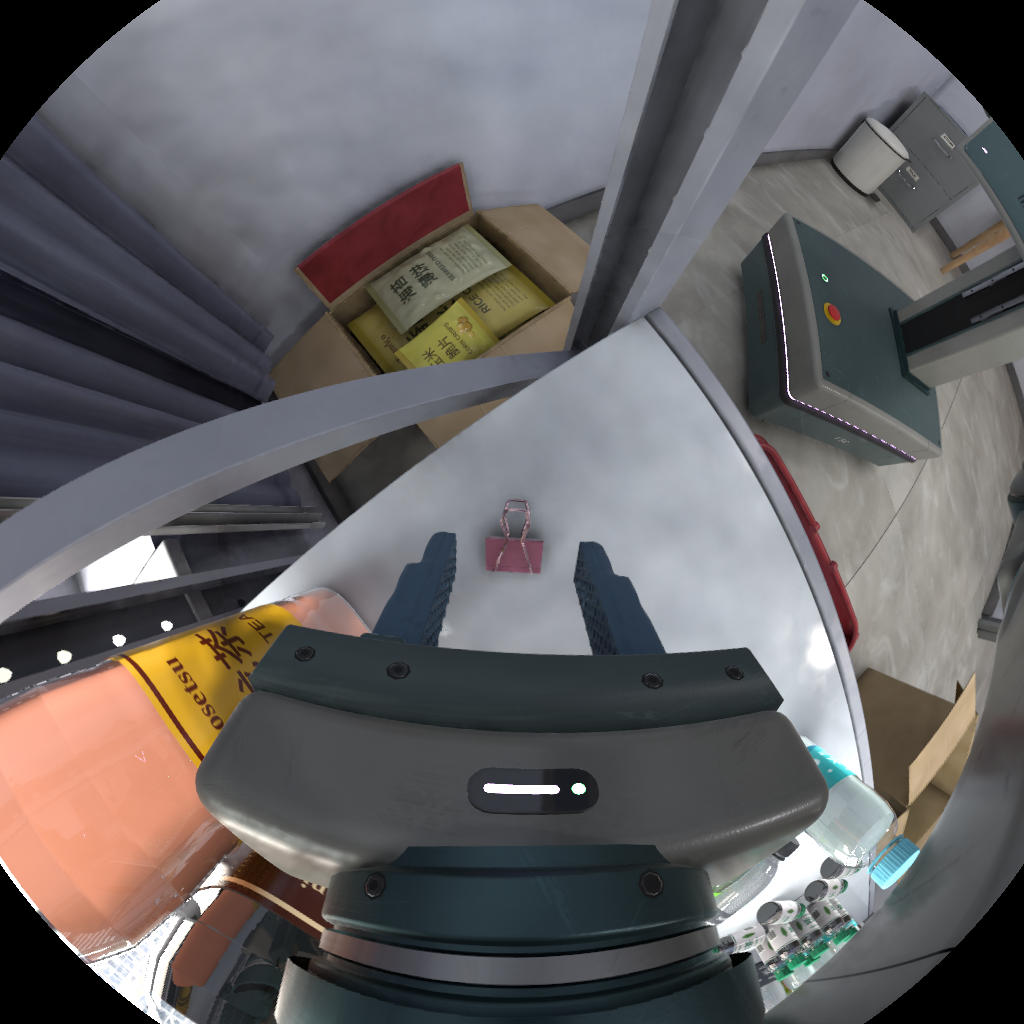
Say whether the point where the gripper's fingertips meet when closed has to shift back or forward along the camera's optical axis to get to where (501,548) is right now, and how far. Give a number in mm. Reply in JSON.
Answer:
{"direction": "forward", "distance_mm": 46}

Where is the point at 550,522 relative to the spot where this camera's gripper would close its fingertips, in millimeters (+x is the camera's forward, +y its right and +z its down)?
(57, 21, -14)

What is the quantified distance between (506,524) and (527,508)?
0.050 ft

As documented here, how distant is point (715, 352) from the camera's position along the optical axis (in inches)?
28.01

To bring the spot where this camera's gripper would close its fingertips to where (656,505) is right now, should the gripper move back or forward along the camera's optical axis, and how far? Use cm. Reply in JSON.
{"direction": "forward", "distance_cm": 5.6}

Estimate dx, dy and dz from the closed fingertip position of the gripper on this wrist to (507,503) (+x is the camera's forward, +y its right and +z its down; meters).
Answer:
(0.056, -0.005, -0.025)

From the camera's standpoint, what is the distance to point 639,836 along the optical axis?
0.117 feet

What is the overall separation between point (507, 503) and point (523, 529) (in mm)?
18

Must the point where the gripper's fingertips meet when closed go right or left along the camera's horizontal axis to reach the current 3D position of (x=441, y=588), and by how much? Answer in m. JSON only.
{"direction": "left", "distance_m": 0.026}

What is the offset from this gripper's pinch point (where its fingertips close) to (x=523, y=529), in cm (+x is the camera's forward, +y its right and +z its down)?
(5.5, 0.5, -1.0)

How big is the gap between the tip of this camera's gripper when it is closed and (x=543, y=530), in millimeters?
60

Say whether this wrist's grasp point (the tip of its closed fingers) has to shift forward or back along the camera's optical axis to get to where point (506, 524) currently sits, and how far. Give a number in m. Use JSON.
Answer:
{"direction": "forward", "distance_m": 0.056}

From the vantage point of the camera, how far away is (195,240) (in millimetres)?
263

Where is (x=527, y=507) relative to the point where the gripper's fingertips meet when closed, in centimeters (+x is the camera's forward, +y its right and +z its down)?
(5.6, 0.7, -2.2)

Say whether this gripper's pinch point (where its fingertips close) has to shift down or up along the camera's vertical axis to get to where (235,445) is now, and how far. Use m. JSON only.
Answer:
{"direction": "up", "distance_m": 0.045}

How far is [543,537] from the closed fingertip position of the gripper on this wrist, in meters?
0.059

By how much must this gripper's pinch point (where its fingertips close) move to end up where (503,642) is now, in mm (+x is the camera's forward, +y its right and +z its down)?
(56, -7, 60)

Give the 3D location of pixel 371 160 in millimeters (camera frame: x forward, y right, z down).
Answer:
(333, -197, -493)

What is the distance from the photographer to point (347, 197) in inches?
14.74
